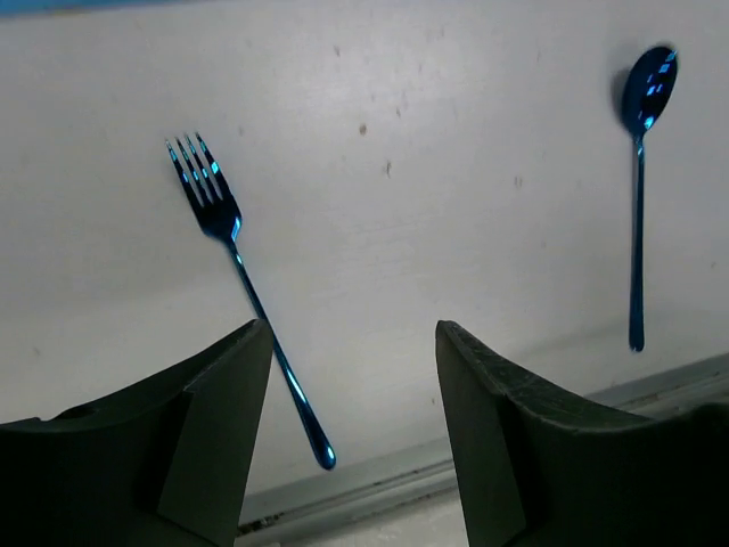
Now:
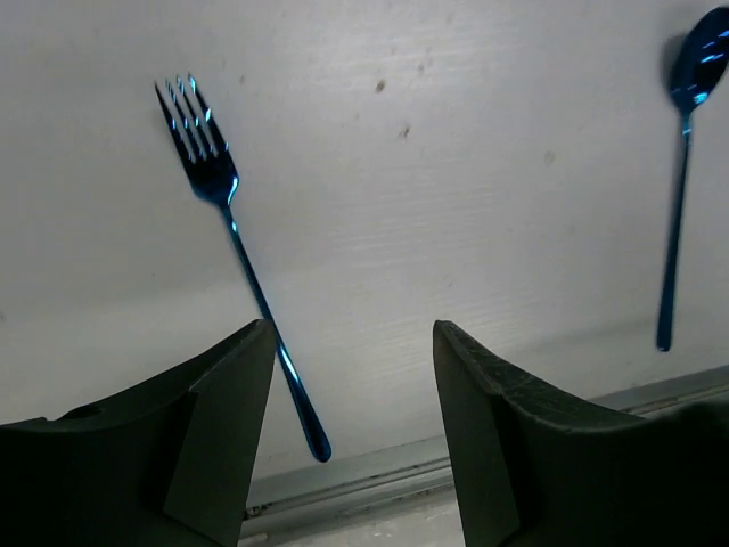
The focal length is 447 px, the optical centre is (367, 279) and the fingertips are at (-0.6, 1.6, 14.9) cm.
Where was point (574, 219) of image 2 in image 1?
[545, 235]
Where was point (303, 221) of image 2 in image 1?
[300, 250]
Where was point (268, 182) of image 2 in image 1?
[267, 219]
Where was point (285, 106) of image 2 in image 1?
[279, 152]
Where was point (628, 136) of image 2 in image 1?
[587, 159]
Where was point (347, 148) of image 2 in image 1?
[336, 185]
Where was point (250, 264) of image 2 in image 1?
[253, 288]
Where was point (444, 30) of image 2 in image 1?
[417, 77]
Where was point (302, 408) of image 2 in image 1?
[306, 418]
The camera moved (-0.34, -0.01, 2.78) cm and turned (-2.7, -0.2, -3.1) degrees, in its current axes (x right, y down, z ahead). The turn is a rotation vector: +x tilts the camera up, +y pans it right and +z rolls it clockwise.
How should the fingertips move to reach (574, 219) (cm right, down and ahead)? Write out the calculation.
In image 1: (545, 235)
Lens distortion: small
With the camera's turn undone = (545, 235) rotated by (2.7, 0.2, 3.1) degrees = (550, 223)
Disparity in x = 550 − 574 = -24 px
Pixels from centre = 550 − 367 = 183 px
Depth = (focal length × move right − pixels from centre × move ahead) ÷ disparity = (447 × (-0.34) − 183 × 2.78) ÷ (-24) = (-151.98 − 508.74) ÷ (-24) = -660.72 ÷ (-24) = 27.5 cm
Right of the camera = (x − centre x) × depth ÷ focal length = (574 − 367) × 27.5 ÷ 447 = 12.7 cm
Down from the camera = (y − centre y) × depth ÷ focal length = (219 − 279) × 27.5 ÷ 447 = -3.7 cm
From the fingertips = (right, down, depth) − fingertips = (12.7, -3.7, 27.5) − (-0.6, 1.6, 14.9) = (13.3, -5.3, 12.6) cm
If I closed now, would that point be between the fingertips? no
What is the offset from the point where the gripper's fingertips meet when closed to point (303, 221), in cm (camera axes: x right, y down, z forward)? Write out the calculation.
In image 1: (300, 250)
Lens distortion: small
With the camera's turn undone = (300, 250) rotated by (2.7, 0.2, 3.1) degrees = (304, 225)
Disparity in y = 225 − 221 = 4 px, too small to triangulate
Estimated depth ≈ 24.1 cm
Right of the camera = (x − centre x) × depth ÷ focal length = (303 − 367) × 24.1 ÷ 447 = -3.5 cm
Down from the camera = (y − centre y) × depth ÷ focal length = (221 − 279) × 24.1 ÷ 447 = -3.1 cm
From the fingertips = (right, down, depth) − fingertips = (-3.5, -3.1, 24.1) − (-0.6, 1.6, 14.9) = (-2.9, -4.7, 9.2) cm
If I closed now, would that point be between the fingertips? no
